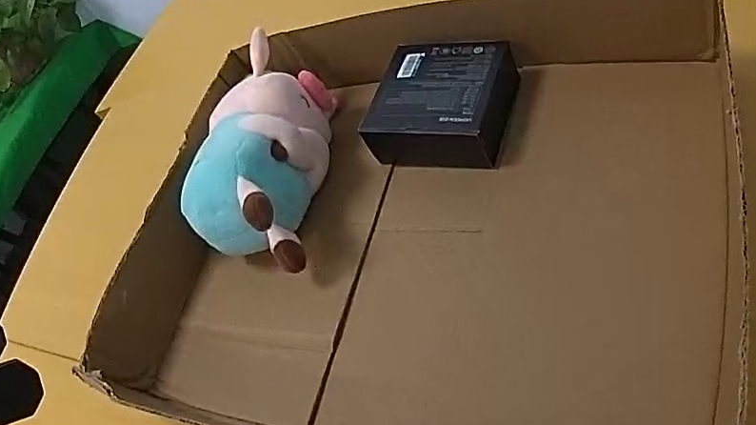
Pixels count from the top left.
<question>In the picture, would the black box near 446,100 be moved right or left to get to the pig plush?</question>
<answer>Left.</answer>
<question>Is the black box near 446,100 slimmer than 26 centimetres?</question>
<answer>Yep.</answer>
